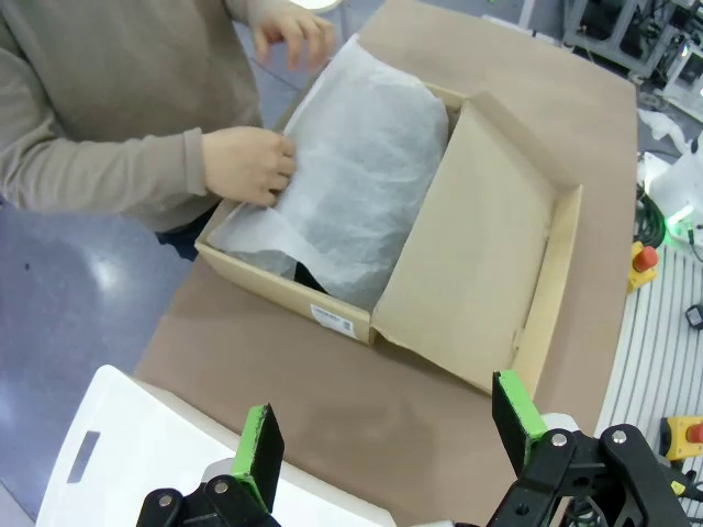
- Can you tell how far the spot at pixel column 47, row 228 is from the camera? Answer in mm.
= 1667
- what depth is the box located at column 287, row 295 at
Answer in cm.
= 43.3
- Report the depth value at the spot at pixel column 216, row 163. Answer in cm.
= 40.8
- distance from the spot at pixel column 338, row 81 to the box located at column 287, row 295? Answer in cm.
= 29.2
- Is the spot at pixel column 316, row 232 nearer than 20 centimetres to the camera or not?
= No.
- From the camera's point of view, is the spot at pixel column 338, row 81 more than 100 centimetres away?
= No.
